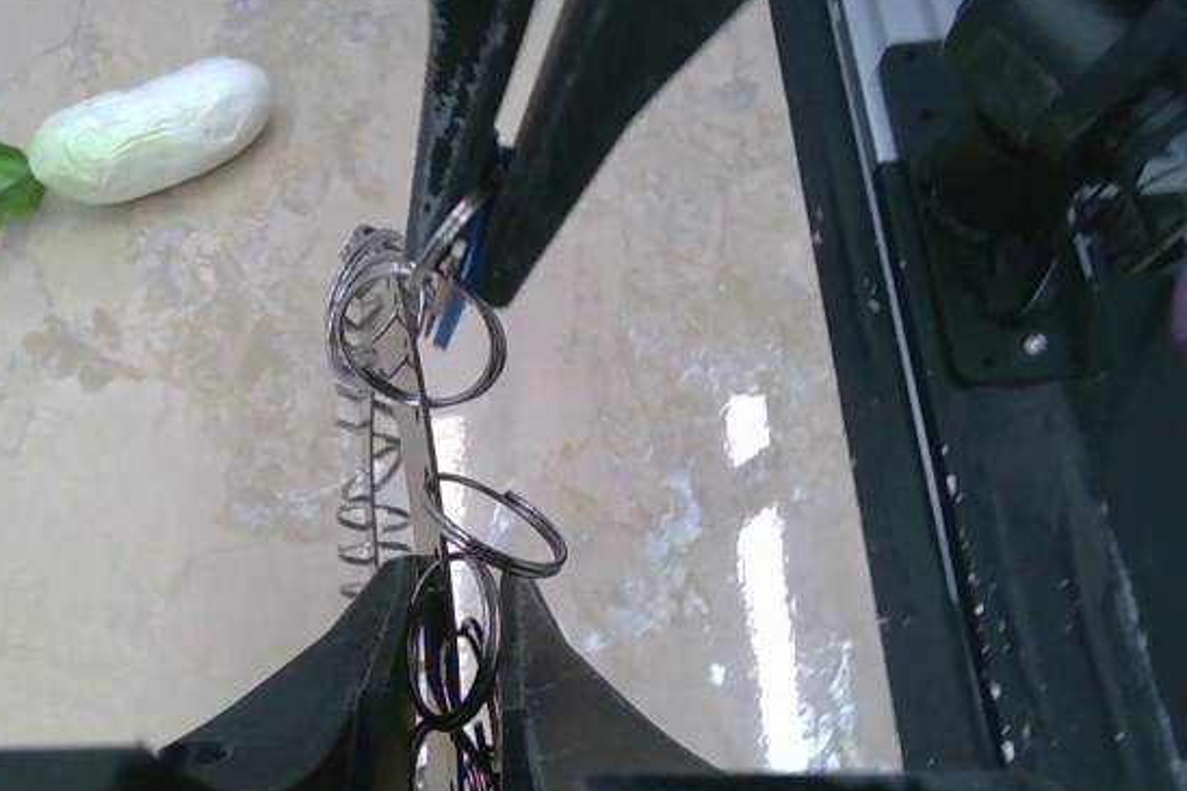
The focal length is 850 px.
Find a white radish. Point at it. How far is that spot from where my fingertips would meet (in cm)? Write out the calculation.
Where the fingertips would meet: pixel (461, 584), depth ~ 14.8 cm
White radish: pixel (120, 146), depth ~ 42.7 cm
Forward = object depth - fingertip depth = 42.7 - 14.8 = 27.9 cm
Right of the fingertips ~ -18.9 cm
Down from the fingertips ~ -17.6 cm
Distance = sqrt(forward**2 + right**2 + down**2) = sqrt(27.9**2 + (-18.9)**2 + (-17.6)**2) = 38.0 cm
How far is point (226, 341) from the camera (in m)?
0.435
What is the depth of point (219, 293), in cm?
44.5
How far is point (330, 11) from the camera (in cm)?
50.6
